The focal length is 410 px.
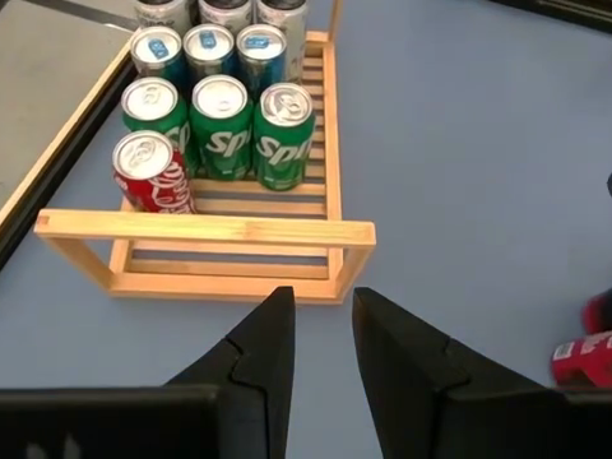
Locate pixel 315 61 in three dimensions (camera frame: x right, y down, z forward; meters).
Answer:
(0.013, -0.246, 0.607)

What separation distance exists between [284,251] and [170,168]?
165 mm

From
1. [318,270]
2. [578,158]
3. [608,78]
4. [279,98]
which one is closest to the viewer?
[279,98]

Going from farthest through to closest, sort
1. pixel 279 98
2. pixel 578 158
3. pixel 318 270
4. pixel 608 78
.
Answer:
1. pixel 608 78
2. pixel 578 158
3. pixel 318 270
4. pixel 279 98

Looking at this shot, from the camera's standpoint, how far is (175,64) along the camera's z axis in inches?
16.42

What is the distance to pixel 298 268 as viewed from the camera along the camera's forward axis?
0.471 meters

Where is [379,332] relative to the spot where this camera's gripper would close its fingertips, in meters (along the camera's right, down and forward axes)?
(0.010, 0.000, -0.028)

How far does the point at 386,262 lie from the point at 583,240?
0.830 ft

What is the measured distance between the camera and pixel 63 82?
163.9 cm

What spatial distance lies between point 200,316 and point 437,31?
57.3cm

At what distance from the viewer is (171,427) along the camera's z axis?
0.035 metres

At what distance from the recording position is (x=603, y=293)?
465 mm

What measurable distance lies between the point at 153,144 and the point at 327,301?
238mm

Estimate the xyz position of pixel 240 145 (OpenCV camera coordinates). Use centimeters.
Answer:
(-7.1, -8.9, 44.0)

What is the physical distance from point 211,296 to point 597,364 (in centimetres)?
37.7

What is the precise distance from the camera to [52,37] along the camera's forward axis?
68.63 inches

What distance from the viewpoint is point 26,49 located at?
5.581 feet

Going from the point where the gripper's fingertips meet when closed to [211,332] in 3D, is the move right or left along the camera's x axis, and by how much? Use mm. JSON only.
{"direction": "left", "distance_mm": 105}

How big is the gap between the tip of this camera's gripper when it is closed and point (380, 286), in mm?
376

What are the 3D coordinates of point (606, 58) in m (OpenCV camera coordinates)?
(0.478, -0.274, 0.679)

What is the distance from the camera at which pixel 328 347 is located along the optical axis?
43.9 centimetres

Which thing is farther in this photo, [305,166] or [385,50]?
[385,50]

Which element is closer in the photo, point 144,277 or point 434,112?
point 144,277

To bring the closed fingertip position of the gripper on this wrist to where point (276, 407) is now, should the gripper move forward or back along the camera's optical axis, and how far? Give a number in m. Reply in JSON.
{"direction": "back", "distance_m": 0.046}

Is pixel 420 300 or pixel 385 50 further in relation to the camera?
pixel 385 50

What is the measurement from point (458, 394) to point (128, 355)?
423mm

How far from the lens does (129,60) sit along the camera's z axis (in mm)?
569
